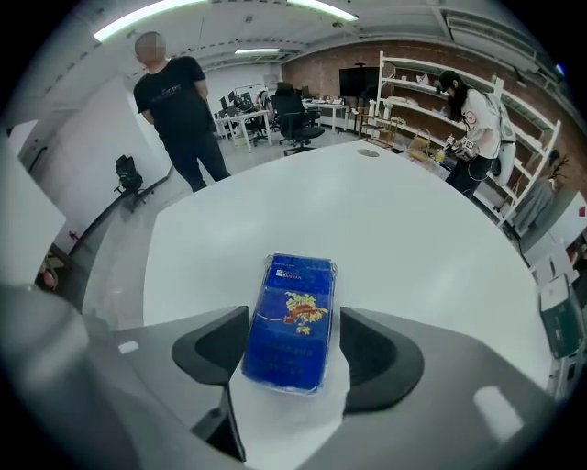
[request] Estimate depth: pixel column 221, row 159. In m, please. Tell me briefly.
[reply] It's 0.969 meters away.
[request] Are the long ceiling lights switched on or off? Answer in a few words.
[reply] They are switched on
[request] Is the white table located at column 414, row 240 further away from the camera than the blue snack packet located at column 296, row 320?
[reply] yep
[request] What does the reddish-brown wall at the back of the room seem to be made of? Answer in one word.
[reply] Brick
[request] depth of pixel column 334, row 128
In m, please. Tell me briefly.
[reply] It's roughly 2.988 meters from the lens.
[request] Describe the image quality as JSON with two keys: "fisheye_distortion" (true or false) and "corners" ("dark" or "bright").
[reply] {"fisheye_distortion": true, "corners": "dark"}
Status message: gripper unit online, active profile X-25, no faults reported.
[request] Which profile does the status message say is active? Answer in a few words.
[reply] Profile X-25
